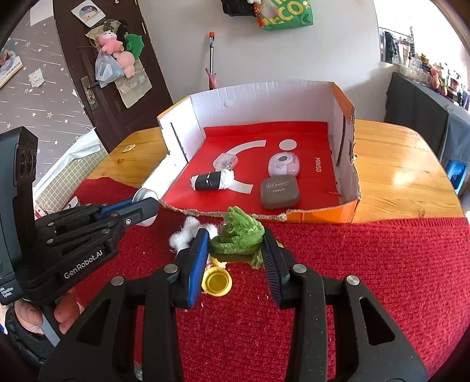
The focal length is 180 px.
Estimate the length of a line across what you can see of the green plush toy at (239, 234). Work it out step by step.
True span: about 3.2 cm
Edges: (234, 261), (244, 212)
Apparent span = sqrt((244 - 234)^2 + (261 - 212)^2) = 50 px
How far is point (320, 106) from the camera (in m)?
0.269
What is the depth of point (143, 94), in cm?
121.6
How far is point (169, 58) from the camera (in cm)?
119.6
